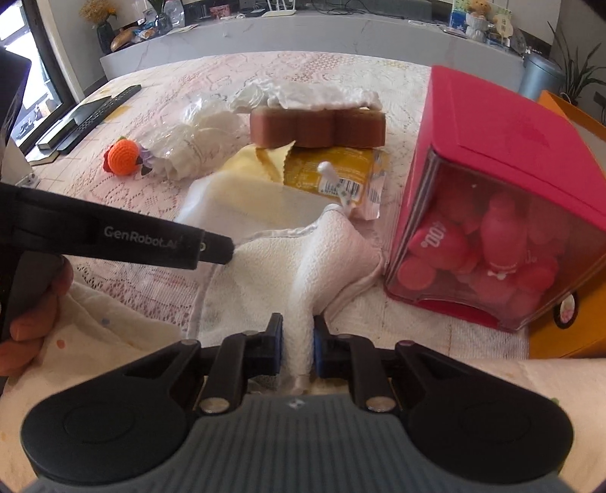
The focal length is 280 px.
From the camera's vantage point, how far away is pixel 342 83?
0.352m

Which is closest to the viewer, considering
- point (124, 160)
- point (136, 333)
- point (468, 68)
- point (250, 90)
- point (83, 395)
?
point (83, 395)

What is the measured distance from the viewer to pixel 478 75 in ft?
3.707

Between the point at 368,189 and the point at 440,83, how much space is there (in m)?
0.100

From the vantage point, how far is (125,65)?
158.8 cm

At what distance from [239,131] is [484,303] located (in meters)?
0.279

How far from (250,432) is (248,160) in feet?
0.647

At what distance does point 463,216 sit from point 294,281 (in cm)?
8.7

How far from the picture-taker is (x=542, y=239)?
9.8cm

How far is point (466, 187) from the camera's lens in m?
0.097

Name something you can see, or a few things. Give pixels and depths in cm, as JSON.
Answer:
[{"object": "bunched white waffle-weave towel", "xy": [303, 261], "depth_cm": 14.3}, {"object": "pink box", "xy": [492, 151], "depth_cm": 8.8}]

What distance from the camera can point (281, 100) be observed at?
18.3 centimetres

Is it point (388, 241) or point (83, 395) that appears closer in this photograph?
point (83, 395)

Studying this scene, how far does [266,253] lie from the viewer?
0.155 meters

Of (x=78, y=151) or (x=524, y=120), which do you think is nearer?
(x=524, y=120)

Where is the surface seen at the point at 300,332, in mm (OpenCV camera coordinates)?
(0, 33, 122)

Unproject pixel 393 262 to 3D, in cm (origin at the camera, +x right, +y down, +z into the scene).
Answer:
(5.6, 0.3, 16.5)

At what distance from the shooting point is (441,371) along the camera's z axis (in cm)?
7.2
